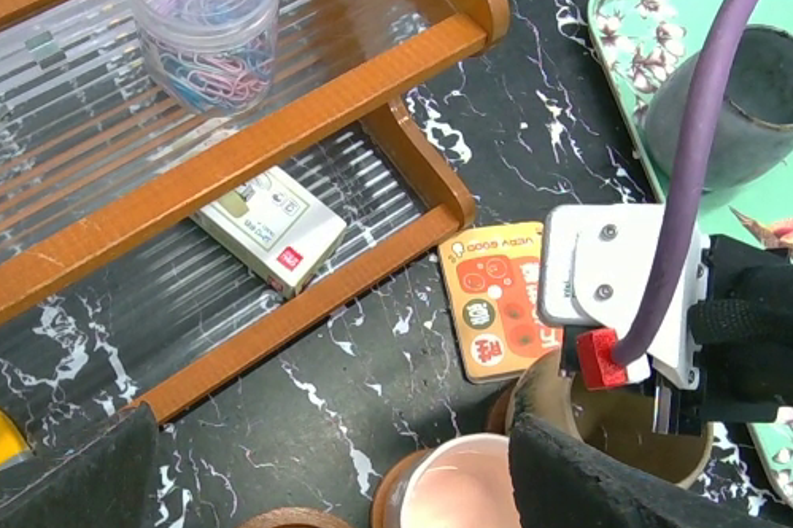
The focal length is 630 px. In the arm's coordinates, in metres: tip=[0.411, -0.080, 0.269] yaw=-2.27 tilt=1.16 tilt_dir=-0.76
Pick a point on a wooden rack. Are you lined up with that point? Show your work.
Wooden rack: pixel (364, 94)
Spot straight below the gripper: (286, 490)
Gap right in the image ≈ 0.026 m
Gap up in the image ≈ 0.167 m
Image right, in the arm's axes = (cos(yaw), sin(yaw)) = (cos(-2.27), sin(-2.27)) = (-0.644, -0.765)
Image up, in the arm's axes = (-sin(yaw), cos(yaw)) = (0.765, -0.644)
Move = gap right × image right + gap up × image up = 0.026 × (-0.644, -0.765) + 0.167 × (0.765, -0.644) = (0.111, -0.127) m
New position = tip + move = (0.411, -0.080) + (0.111, -0.127) = (0.522, -0.207) m
Length of the move = √(0.111² + (-0.127)²) = 0.169 m
Lined up (within 0.02 m)? 0.169 ≥ 0.02, so no
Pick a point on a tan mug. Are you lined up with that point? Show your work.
Tan mug: pixel (611, 420)
Spot straight below the gripper: (286, 490)
Gap right in the image ≈ 0.200 m
Gap up in the image ≈ 0.042 m
Image right, in the arm's axes = (cos(yaw), sin(yaw)) = (cos(-2.27), sin(-2.27)) = (-0.644, -0.765)
Image up, in the arm's axes = (-sin(yaw), cos(yaw)) = (0.765, -0.644)
Move = gap right × image right + gap up × image up = 0.200 × (-0.644, -0.765) + 0.042 × (0.765, -0.644) = (-0.097, -0.180) m
New position = tip + move = (0.411, -0.080) + (-0.097, -0.180) = (0.314, -0.260) m
Length of the move = √((-0.097)² + (-0.180)²) = 0.204 m
Lined up (within 0.02 m)? 0.204 ≥ 0.02, so no
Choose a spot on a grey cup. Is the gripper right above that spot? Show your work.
Grey cup: pixel (777, 88)
Spot straight below the gripper: (286, 490)
Gap right in the image ≈ 0.322 m
Gap up in the image ≈ 0.262 m
Image right, in the arm's axes = (cos(yaw), sin(yaw)) = (cos(-2.27), sin(-2.27)) = (-0.644, -0.765)
Image up, in the arm's axes = (-sin(yaw), cos(yaw)) = (0.765, -0.644)
Move = gap right × image right + gap up × image up = 0.322 × (-0.644, -0.765) + 0.262 × (0.765, -0.644) = (-0.007, -0.415) m
New position = tip + move = (0.411, -0.080) + (-0.007, -0.415) = (0.404, -0.495) m
Length of the move = √((-0.007)² + (-0.415)²) = 0.415 m
Lined up (within 0.02 m)? 0.415 ≥ 0.02, so no
